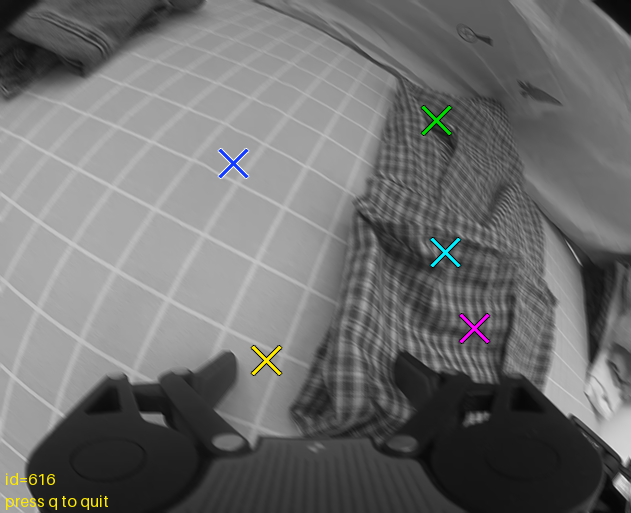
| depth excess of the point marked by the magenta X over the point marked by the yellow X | 0.036 meters. |
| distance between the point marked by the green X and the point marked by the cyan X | 0.200 meters. |
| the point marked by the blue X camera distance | 0.193 meters. |
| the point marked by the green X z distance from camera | 0.290 meters. |
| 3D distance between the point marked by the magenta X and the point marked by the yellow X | 0.156 meters. |
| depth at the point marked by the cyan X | 0.201 meters. |
